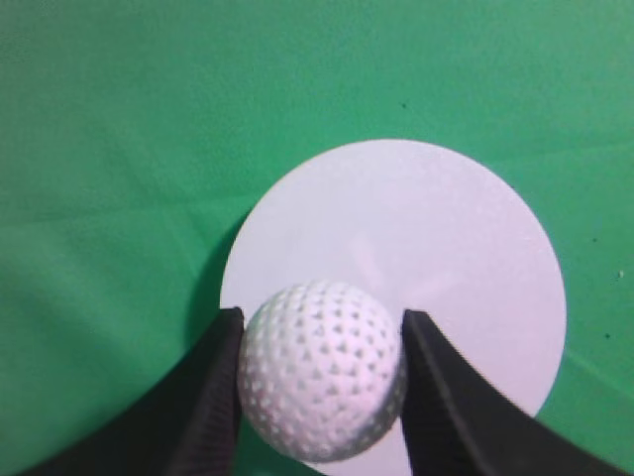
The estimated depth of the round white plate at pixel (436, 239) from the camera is 18.0 cm.
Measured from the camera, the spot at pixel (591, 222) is 17.6 cm away.
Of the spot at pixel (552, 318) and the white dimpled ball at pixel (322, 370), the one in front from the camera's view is the white dimpled ball at pixel (322, 370).
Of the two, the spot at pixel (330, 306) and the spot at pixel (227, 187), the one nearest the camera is the spot at pixel (330, 306).
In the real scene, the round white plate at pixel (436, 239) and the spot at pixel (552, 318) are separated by 4.8 cm, point to point.
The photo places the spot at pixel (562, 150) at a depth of 18.0 cm.
